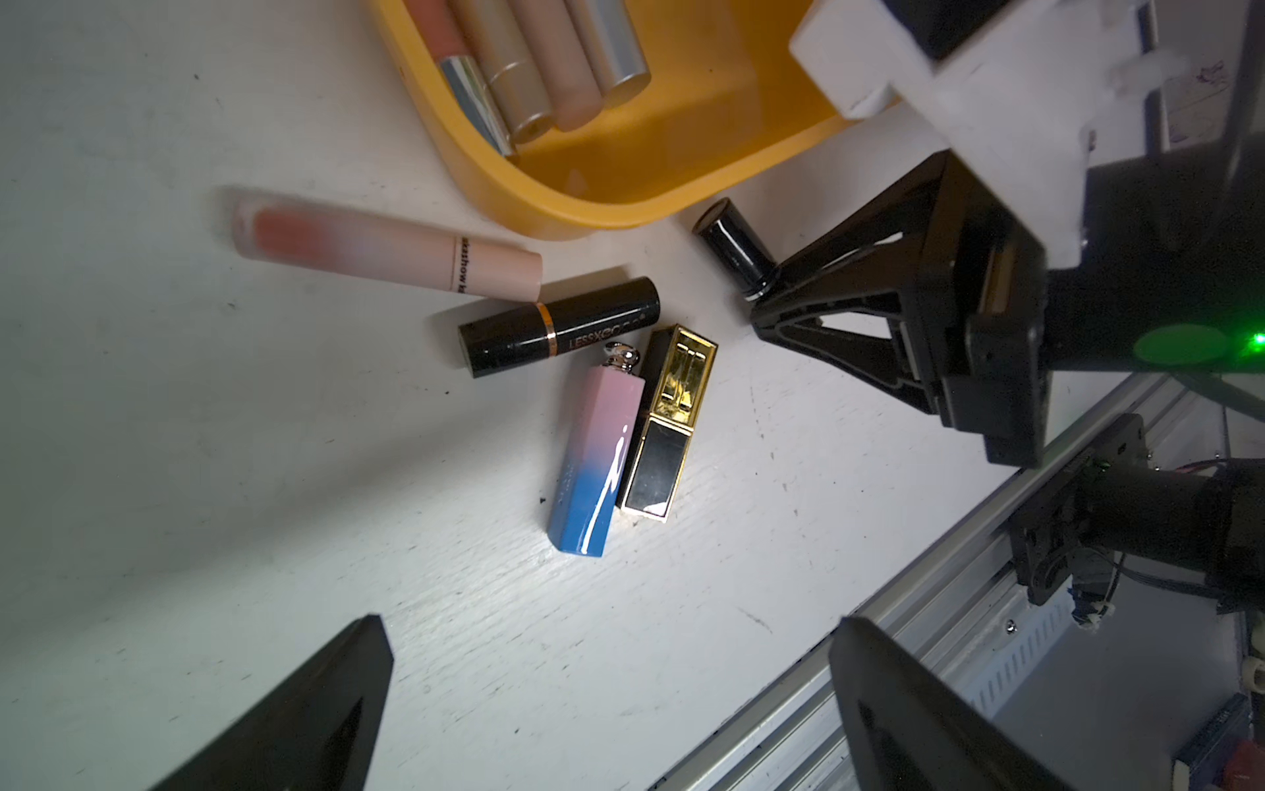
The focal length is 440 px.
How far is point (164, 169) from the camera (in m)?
0.134
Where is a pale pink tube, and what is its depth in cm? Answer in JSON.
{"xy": [287, 232], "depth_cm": 13.5}
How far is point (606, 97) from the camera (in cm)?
17.3
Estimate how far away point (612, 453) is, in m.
0.173
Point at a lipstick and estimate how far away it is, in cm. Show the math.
Location: (613, 388)
Edge pixels: (569, 441), (626, 455)
Span in pixels = √((626 - 569)² + (455 - 441)²) = 59 px
True span ≈ 2.3 cm
Depth = focal length × true span / span in pixels = 440 × 2.3 / 59 = 17.2 cm
